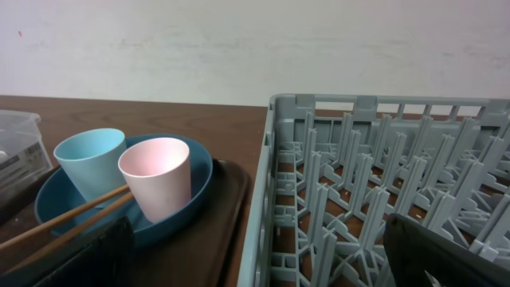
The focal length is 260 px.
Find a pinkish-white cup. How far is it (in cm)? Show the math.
Pixel: (154, 160)
Edge pixels: (145, 141), (180, 208)
Apparent span = sqrt((180 - 145)^2 + (208 - 141)^2) = 76 px
Real span ≈ 8.9 cm
Depth = focal length * real span / apparent span = 260 * 8.9 / 76 = 30.4 cm
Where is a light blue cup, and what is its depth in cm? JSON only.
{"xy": [98, 155], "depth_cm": 27.9}
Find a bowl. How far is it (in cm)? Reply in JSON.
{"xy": [59, 196], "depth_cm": 30.6}
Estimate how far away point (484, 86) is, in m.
0.50
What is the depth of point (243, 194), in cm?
34.3
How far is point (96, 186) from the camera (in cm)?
29.9
